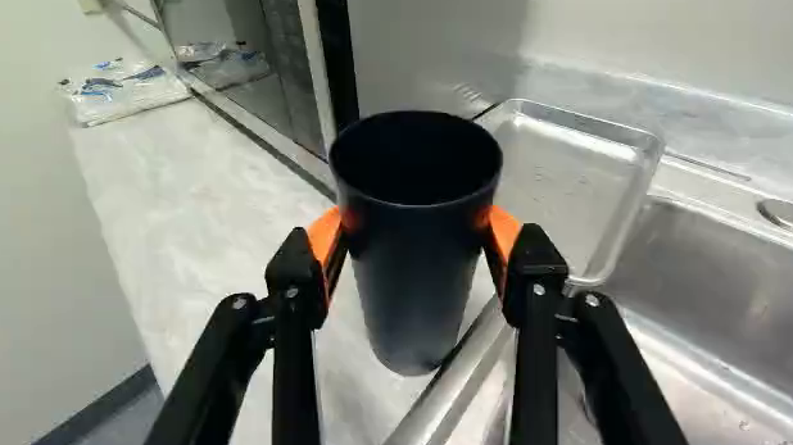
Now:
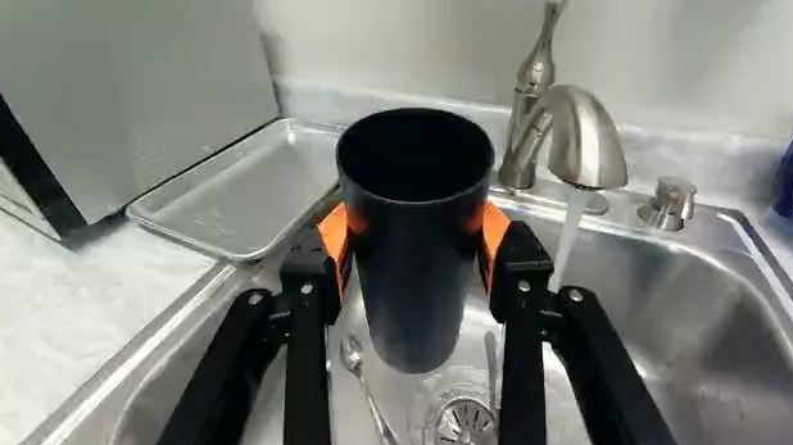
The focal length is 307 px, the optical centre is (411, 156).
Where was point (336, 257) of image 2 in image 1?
on the gripper
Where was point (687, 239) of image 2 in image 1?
out of view
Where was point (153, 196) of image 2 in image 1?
hidden
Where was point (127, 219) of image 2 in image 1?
hidden
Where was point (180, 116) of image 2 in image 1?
[451, 77]
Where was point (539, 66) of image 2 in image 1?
out of view
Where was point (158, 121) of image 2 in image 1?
[437, 79]
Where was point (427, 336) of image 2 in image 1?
moved
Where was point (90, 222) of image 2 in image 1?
hidden
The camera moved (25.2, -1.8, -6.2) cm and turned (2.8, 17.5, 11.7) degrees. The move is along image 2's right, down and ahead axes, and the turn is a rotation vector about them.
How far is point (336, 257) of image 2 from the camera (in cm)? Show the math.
Same point in image 1: it moves with the camera, so can't triangulate
Estimated depth ≈ 14.1 cm
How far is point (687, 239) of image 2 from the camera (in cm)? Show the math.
Same point in image 1: out of view, so can't triangulate
Estimated depth ≈ 38.6 cm
